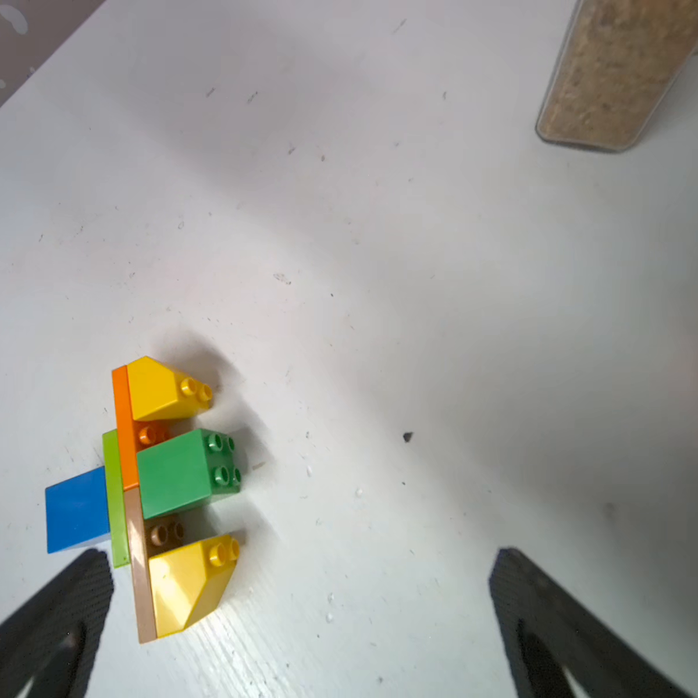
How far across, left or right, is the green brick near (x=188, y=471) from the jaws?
Left by 0.054 metres.
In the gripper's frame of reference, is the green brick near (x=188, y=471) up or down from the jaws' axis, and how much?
Down by 0.050 metres.
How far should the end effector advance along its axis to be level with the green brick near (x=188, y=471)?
0.083 metres.
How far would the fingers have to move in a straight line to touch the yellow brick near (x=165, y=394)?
0.135 metres.
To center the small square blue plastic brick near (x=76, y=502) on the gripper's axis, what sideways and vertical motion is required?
Left by 0.118 metres and down by 0.074 metres.
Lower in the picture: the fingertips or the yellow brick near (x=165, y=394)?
The fingertips.
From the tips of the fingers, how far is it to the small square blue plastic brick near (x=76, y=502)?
0.165 metres.
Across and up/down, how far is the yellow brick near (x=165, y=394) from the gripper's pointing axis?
Left by 0.071 metres and down by 0.026 metres.
